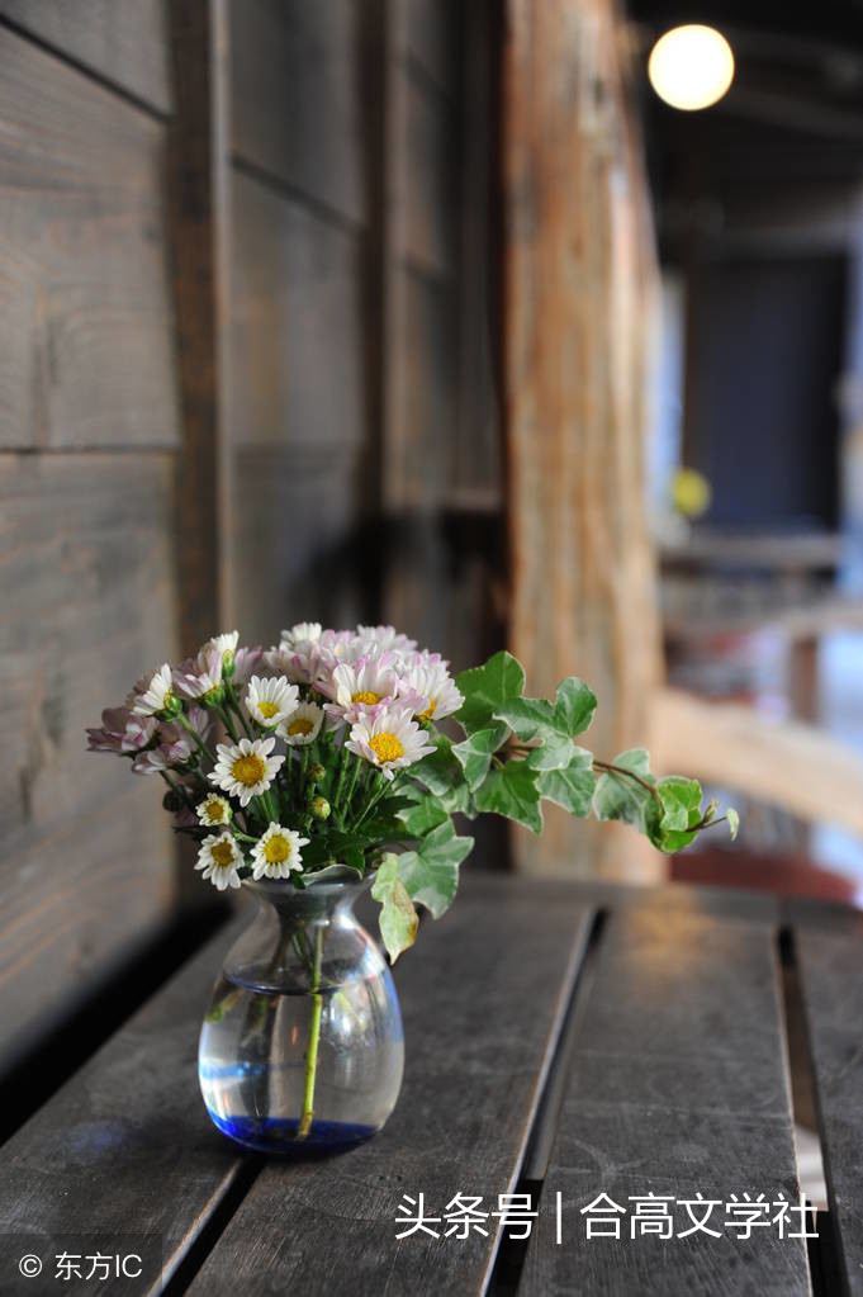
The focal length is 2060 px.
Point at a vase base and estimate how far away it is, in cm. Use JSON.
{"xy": [289, 1136], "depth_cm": 75.2}
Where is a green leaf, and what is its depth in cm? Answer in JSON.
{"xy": [394, 908], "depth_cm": 71.1}
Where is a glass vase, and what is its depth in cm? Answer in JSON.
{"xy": [302, 1026], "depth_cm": 74.0}
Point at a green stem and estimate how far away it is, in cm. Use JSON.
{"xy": [312, 1038], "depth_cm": 73.9}
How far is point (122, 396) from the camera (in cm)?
95.0
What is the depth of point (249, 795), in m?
0.695
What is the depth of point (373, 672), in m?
0.706
